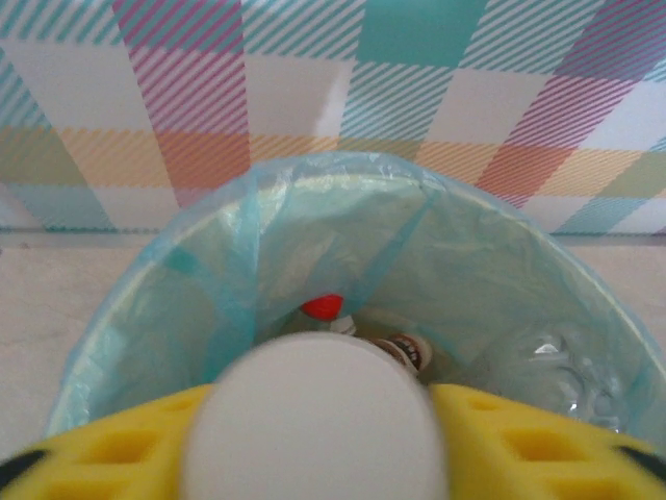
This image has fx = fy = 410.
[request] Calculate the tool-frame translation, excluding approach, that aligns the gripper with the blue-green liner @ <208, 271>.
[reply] 6.1cm left, 2.8cm down
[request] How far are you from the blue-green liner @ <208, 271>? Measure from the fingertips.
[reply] 13.2cm
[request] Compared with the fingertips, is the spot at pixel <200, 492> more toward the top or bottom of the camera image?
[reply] Bottom
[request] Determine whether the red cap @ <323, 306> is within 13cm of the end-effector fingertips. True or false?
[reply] False
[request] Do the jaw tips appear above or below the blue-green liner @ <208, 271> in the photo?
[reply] Below
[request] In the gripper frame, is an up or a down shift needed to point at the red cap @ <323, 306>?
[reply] Down
